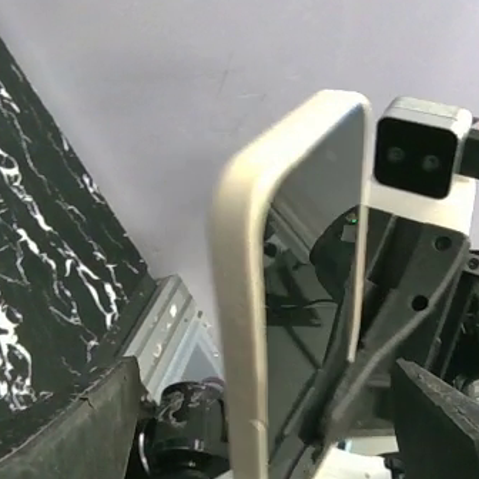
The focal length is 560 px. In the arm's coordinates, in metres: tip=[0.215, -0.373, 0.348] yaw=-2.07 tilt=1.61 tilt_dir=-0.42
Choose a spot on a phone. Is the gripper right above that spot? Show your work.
Phone: at (281, 328)
Spot straight below the gripper: (263, 372)
Gap right in the image ≈ -0.004 m
Gap up in the image ≈ 0.009 m
Image right, in the arm's axes = (cos(yaw), sin(yaw)) = (cos(-2.07), sin(-2.07)) = (-0.479, -0.878)
Image up, in the arm's axes = (-sin(yaw), cos(yaw)) = (0.878, -0.479)
Move = gap right × image right + gap up × image up = -0.004 × (-0.479, -0.878) + 0.009 × (0.878, -0.479) = (0.010, -0.001) m
Target = tip + move = (0.215, -0.373) + (0.010, -0.001) = (0.225, -0.374) m
Distance to move = √(0.010² + (-0.001)²) = 0.010 m
Lined up (within 0.02 m)? 0.010 < 0.02, so yes
